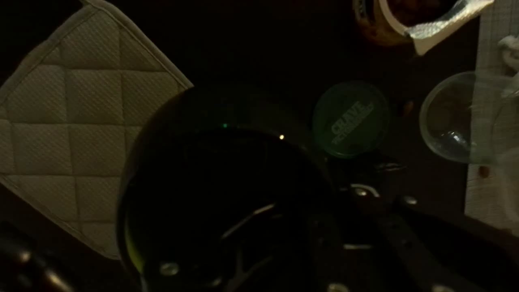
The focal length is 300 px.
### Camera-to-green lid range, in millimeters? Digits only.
334

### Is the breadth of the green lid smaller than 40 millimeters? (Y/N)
N

